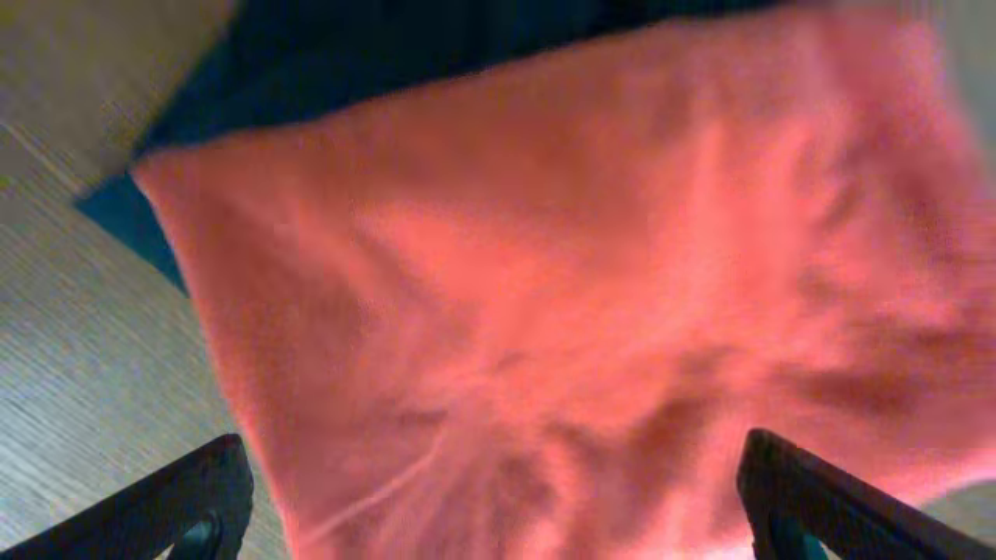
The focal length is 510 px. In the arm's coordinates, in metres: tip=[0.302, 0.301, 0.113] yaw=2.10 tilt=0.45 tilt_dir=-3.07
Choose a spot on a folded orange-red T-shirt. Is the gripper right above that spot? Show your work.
Folded orange-red T-shirt: at (545, 280)
Going straight down, the gripper lands at: (437, 348)
Error right in the image ≈ 0.044 m
Error up in the image ≈ 0.028 m
Image right, in the arm's axes = (cos(yaw), sin(yaw)) = (cos(2.10), sin(2.10)) = (-0.505, 0.863)
Image up, in the arm's axes = (-sin(yaw), cos(yaw)) = (-0.863, -0.505)
Move = error right * image right + error up * image up = 0.044 * (-0.505, 0.863) + 0.028 * (-0.863, -0.505) = (-0.046, 0.024) m
New position = tip + move = (0.302, 0.301) + (-0.046, 0.024) = (0.256, 0.325) m
Length of the move = sqrt((-0.046)^2 + 0.024^2) = 0.052 m
Lined up (within 0.02 m)? 0.052 >= 0.02, so no
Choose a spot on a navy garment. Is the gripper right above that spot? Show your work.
Navy garment: at (391, 39)
Going straight down, the gripper lands at: (437, 348)
Error right in the image ≈ -0.018 m
Error up in the image ≈ 0.128 m
Image right, in the arm's axes = (cos(yaw), sin(yaw)) = (cos(2.10), sin(2.10)) = (-0.505, 0.863)
Image up, in the arm's axes = (-sin(yaw), cos(yaw)) = (-0.863, -0.505)
Move = error right * image right + error up * image up = -0.018 * (-0.505, 0.863) + 0.128 * (-0.863, -0.505) = (-0.101, -0.080) m
New position = tip + move = (0.302, 0.301) + (-0.101, -0.080) = (0.201, 0.221) m
Length of the move = sqrt((-0.101)^2 + (-0.080)^2) = 0.129 m
Lined up (within 0.02 m)? 0.129 >= 0.02, so no
